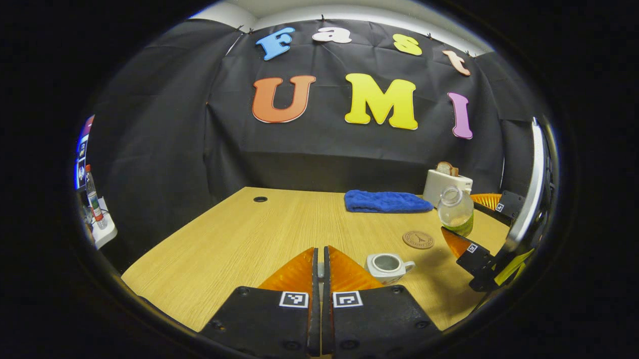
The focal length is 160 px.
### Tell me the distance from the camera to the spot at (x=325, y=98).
approx. 628 millimeters

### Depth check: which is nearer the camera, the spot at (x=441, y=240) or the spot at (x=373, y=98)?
the spot at (x=441, y=240)

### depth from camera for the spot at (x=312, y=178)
approx. 686 millimeters

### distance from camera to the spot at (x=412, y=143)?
approx. 624 millimeters

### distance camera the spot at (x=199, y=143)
approx. 581 millimeters

